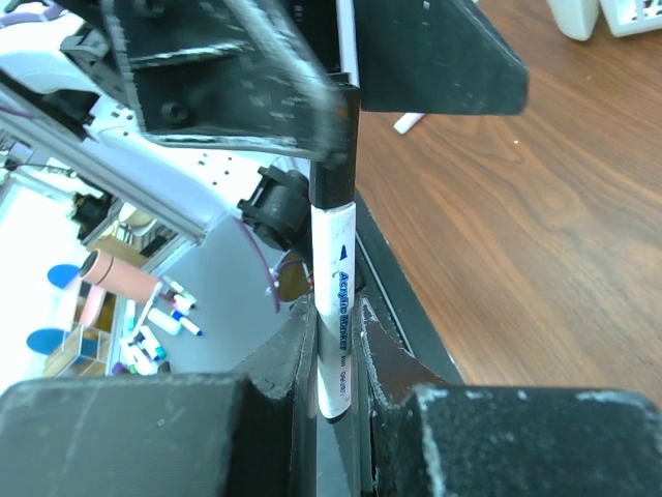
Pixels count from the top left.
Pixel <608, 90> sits 0.433 metres from the camera.
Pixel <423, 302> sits 0.450 metres from the camera.
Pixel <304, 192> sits 0.487 metres from the camera.
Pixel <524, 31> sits 0.556 metres from the camera.
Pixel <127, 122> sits 0.434 metres from the camera.
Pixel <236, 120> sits 0.104 metres from the camera.
